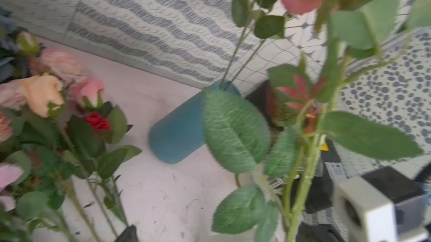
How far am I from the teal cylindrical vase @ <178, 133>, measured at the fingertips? Approximately 35.4 cm.
